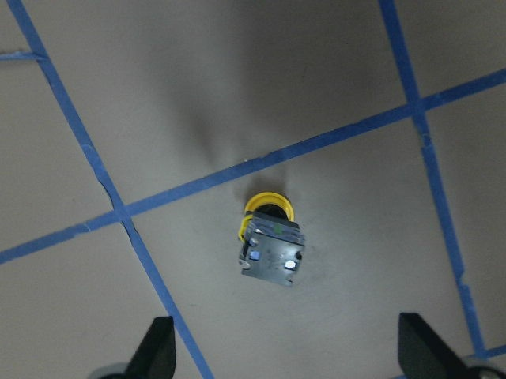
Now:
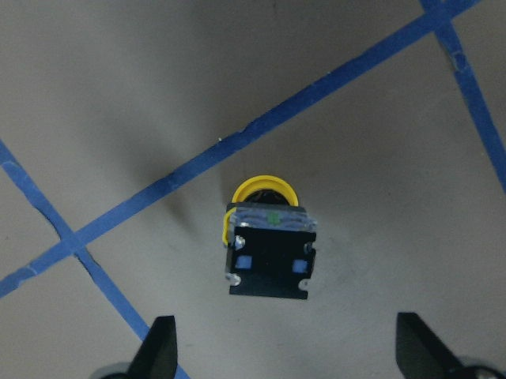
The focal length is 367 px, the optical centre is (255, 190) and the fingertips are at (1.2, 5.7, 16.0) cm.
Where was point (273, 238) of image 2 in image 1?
[276, 244]
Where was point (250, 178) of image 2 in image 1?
[262, 192]
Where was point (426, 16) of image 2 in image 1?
[408, 105]
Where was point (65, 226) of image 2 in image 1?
[119, 199]
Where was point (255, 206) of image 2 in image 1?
[266, 218]
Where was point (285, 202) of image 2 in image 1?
[285, 217]
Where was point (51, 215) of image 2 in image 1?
[110, 190]
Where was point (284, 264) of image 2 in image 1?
[280, 262]
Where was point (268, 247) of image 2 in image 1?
[272, 248]
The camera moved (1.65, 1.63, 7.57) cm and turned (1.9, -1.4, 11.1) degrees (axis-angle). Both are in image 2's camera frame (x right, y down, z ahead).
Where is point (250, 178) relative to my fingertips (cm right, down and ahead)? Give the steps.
Same point in image 1: (262, 192)
Lens distortion: small
Corrected for the turn = (262, 192) rotated by (-1.9, 1.4, -11.1) degrees = (272, 202)
Parallax in y = 202 - 178 = 24 px
Pixels from centre = 202 - 190 = 12 px
Depth = (focal length × move down - pixels from centre × move ahead) / parallax = (367 × 1.63 - 12 × 7.57) / 24 = (598.21 - 90.84) / 24 = 507.37 / 24 = 21.1 cm
Right of the camera = (x - centre x) × depth / focal length = (250 - 255) × 21.1 / 367 = -0.3 cm
Down from the camera = (y - centre y) × depth / focal length = (178 - 190) × 21.1 / 367 = -0.7 cm
Offset = (right, down, depth) - fingertips = (-0.3, -0.7, 21.1) - (1.2, 5.7, 16.0) = (-1.5, -6.4, 5.1) cm
Is that point where the fingertips would close? no
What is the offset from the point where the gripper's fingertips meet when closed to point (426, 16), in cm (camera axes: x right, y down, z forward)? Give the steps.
Same point in image 1: (408, 105)
Lens distortion: small
Corrected for the turn = (408, 105) rotated by (-1.9, 1.4, -11.1) degrees = (399, 88)
Parallax in y = 88 - 16 = 72 px
Pixels from centre = 88 - 190 = -102 px
Depth = (focal length × move down - pixels from centre × move ahead) / parallax = (367 × 1.63 - (-102) × 7.57) / 72 = (598.21 - (-772.14)) / 72 = 1370.35 / 72 = 19.0 cm
Right of the camera = (x - centre x) × depth / focal length = (426 - 255) × 19.0 / 367 = 8.9 cm
Down from the camera = (y - centre y) × depth / focal length = (16 - 190) × 19.0 / 367 = -9.0 cm
Offset = (right, down, depth) - fingertips = (8.9, -9.0, 19.0) - (1.2, 5.7, 16.0) = (7.7, -14.7, 3.0) cm
Is that point where the fingertips would close? no
